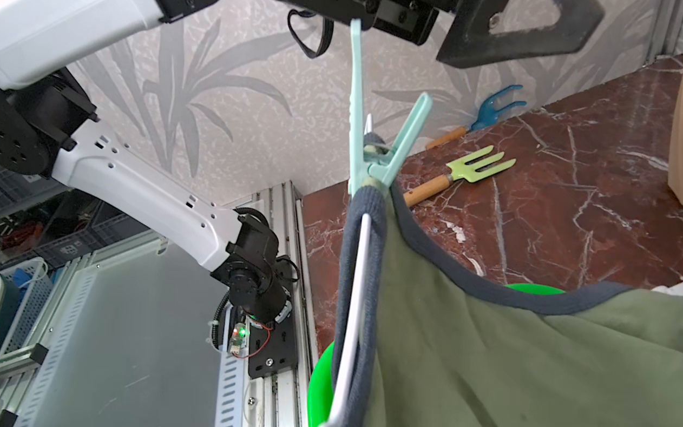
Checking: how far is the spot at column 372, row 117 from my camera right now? 73.5cm
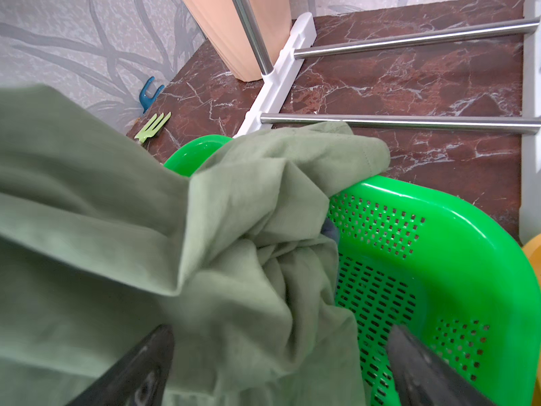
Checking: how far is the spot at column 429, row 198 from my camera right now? 16.8cm
